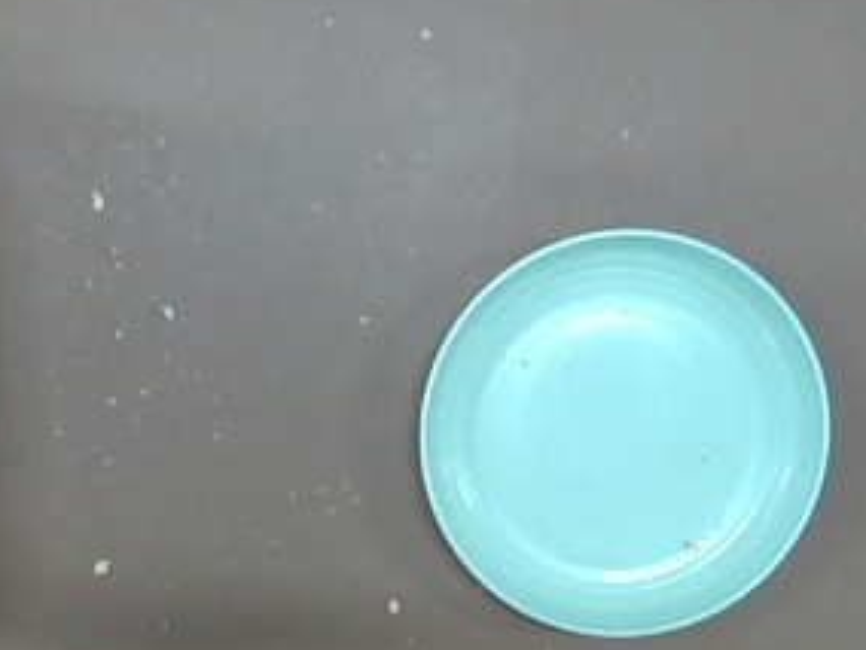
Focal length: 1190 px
Prompt: Does the blue plate located at (x=626, y=428) span less than 3.4 inches in width? Format: JSON
Response: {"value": false}

Prompt: Which lateral direction should the blue plate located at (x=626, y=428) be displaced in so that it is horizontally centred in the frame, the camera remaining stationary? Format: JSON
Response: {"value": "left"}

